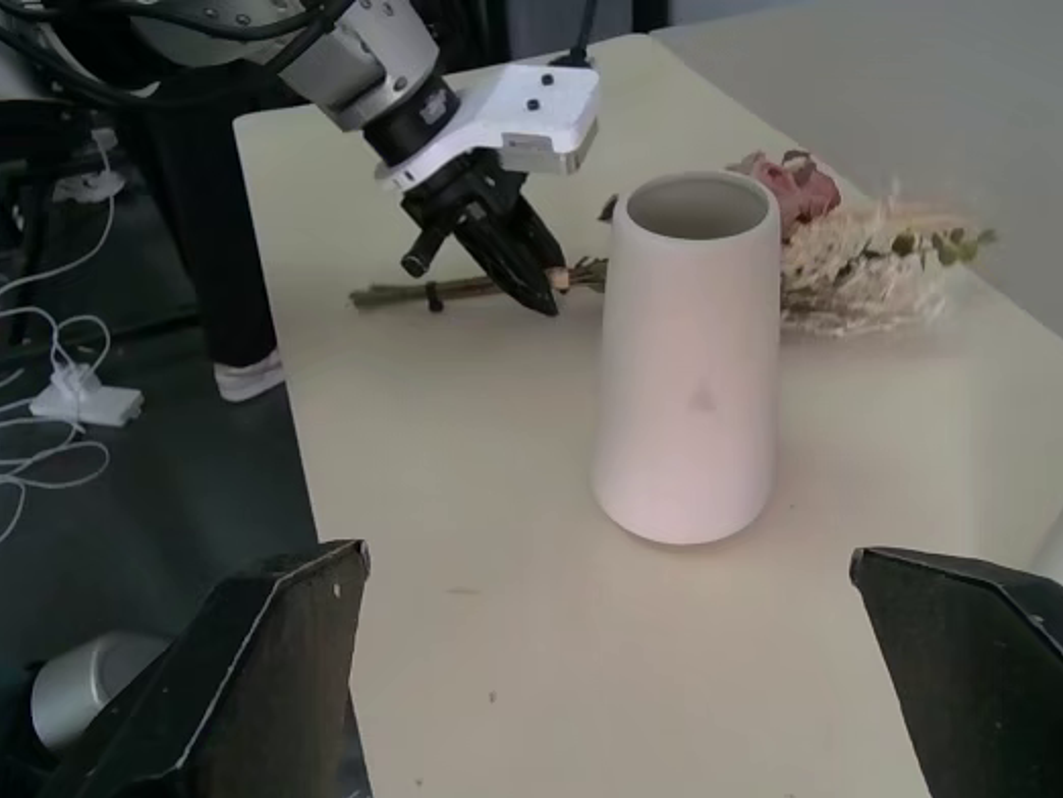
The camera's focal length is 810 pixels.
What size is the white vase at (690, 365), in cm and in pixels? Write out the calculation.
Physical size ≈ 14.5 cm
Edge pixels: (679, 541), (703, 173)
Apparent size = √((703 − 679)² + (541 − 173)²) = 369 px
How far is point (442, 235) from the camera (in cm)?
41.9
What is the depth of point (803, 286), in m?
0.420
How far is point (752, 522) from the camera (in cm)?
36.0
